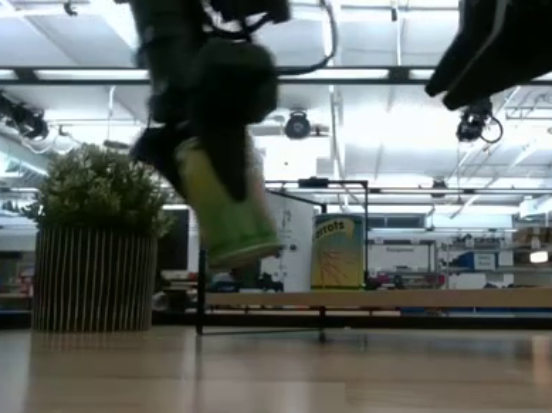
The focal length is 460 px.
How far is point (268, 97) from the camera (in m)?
0.409
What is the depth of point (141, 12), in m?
0.366
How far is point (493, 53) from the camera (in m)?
0.301
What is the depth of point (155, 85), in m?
0.368
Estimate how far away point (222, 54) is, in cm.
30.4
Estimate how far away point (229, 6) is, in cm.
38.0
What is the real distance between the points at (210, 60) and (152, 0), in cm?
11.6
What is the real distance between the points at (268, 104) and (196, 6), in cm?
9.5
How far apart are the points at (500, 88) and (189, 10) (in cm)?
25.1
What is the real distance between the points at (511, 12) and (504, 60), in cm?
3.1
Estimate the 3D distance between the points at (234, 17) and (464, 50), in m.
0.197
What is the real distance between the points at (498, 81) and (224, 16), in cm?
24.8
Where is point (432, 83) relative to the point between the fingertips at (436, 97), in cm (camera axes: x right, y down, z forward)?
0.2, -2.2, 3.1
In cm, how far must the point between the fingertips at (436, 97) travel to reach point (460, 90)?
4.7
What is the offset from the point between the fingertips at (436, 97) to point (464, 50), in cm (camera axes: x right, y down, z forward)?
2.8, -4.7, 2.3
